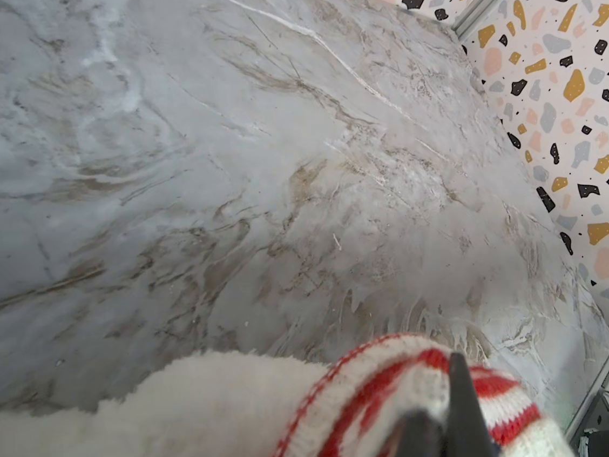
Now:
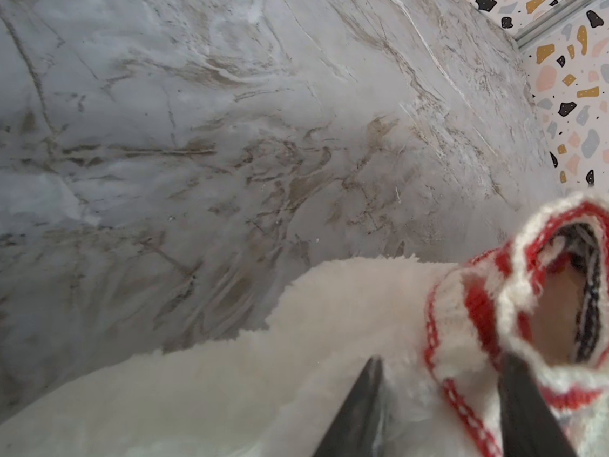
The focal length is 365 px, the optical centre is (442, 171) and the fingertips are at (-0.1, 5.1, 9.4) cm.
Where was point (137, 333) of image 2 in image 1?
out of view
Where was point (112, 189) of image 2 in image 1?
out of view
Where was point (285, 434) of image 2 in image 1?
out of view
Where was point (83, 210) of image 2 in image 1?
out of view
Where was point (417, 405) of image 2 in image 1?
out of view
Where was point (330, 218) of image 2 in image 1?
[258, 295]
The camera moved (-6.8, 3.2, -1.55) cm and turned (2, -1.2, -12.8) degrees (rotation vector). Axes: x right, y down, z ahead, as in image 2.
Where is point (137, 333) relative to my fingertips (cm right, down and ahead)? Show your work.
Match in image 1: out of view, so can't triangulate
Estimated depth ≈ 20.3 cm
Right of the camera ≈ -17.0 cm
Down from the camera ≈ 8.4 cm
From the fingertips = (right, down, depth) - fingertips = (-17.0, 8.4, 20.3) - (-0.1, 5.1, 9.4) = (-16.9, 3.3, 10.9) cm
Between the fingers? no
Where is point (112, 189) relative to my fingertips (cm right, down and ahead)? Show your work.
Match in image 1: out of view, so can't triangulate
Estimated depth ≈ 21.6 cm
Right of the camera ≈ -19.6 cm
Down from the camera ≈ 0.9 cm
From the fingertips = (right, down, depth) - fingertips = (-19.6, 0.9, 21.6) - (-0.1, 5.1, 9.4) = (-19.5, -4.2, 12.2) cm
Between the fingers? no
